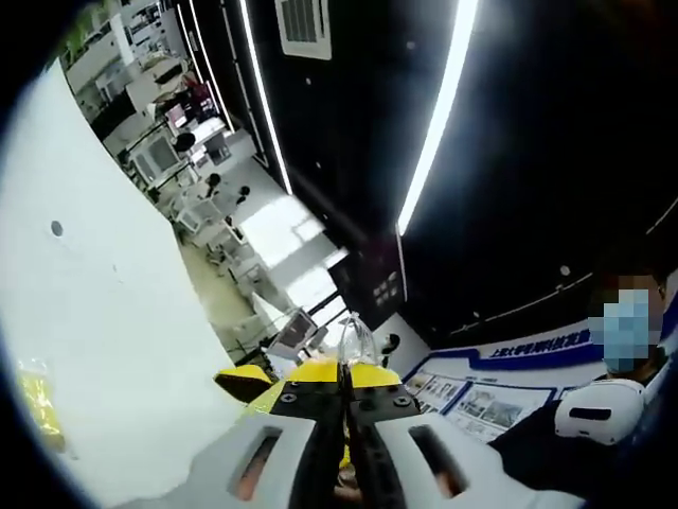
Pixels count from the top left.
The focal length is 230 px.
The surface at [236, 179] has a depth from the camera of 5.67 m.
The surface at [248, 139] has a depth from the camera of 5.40 m.
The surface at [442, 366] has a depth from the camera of 3.07 m.
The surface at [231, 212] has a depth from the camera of 3.38 m.
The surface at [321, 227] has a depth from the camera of 5.57 m.
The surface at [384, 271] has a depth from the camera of 0.99 m.
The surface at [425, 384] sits 2.91 m from the camera.
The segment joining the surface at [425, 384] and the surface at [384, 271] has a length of 2.94 m.
